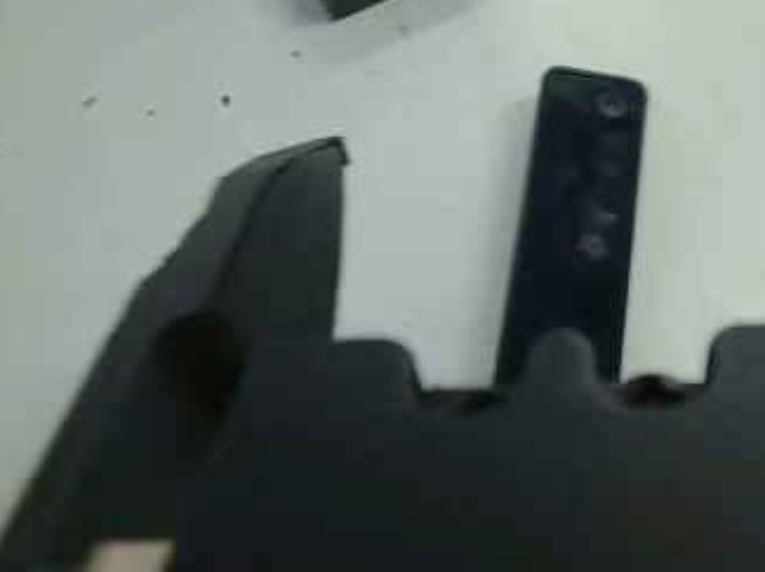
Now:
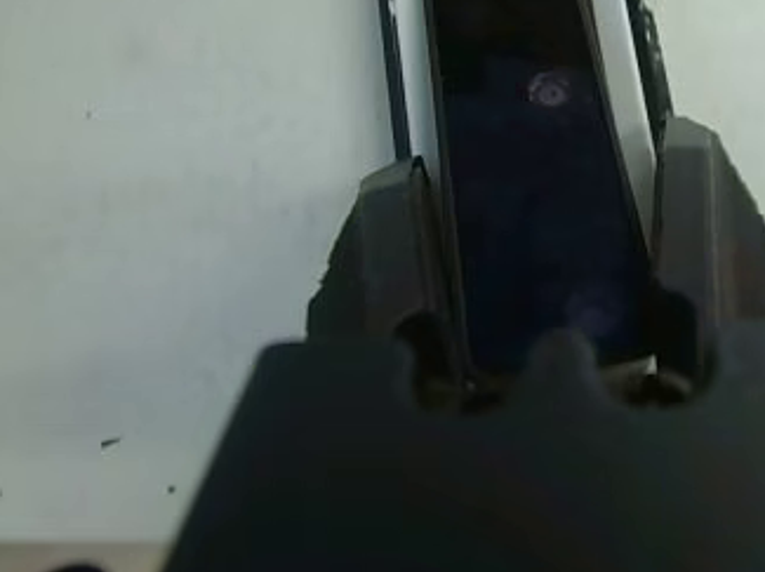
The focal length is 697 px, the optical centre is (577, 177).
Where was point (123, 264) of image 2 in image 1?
[55, 4]
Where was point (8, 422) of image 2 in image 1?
[4, 121]
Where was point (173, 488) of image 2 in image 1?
[149, 123]
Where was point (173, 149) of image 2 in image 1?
out of view
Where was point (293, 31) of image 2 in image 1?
out of view
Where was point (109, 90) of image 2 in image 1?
out of view
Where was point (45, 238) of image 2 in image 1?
out of view
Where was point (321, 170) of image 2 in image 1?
out of view
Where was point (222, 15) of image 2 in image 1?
out of view
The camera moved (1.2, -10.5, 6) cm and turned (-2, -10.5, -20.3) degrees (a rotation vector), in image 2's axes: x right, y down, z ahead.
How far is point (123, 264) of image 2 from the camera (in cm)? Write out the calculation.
Match in image 1: (55, 4)
Lens distortion: small
With the camera's turn undone = (55, 4) rotated by (2, 10.5, 20.3) degrees = (309, -138)
Parallax in y = -138 - 264 = -402 px
Pixels from centre = -138 - 177 = -315 px
Depth = (focal length · move down - pixels from centre · move ahead) / parallax = (697 · (-10.5) - (-315) · 6) / (-402) = (-7318.5 - (-1890)) / (-402) = -5428.5 / (-402) = 13.5 cm
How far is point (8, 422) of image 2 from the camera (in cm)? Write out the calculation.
Match in image 1: (4, 121)
Lens distortion: small
With the camera's turn undone = (4, 121) rotated by (2, 10.5, 20.3) degrees = (237, -49)
Parallax in y = -49 - 422 = -471 px
Pixels from centre = -49 - 177 = -226 px
Depth = (focal length · move down - pixels from centre · move ahead) / parallax = (697 · (-10.5) - (-226) · 6) / (-471) = (-7318.5 - (-1356)) / (-471) = -5962.5 / (-471) = 12.7 cm
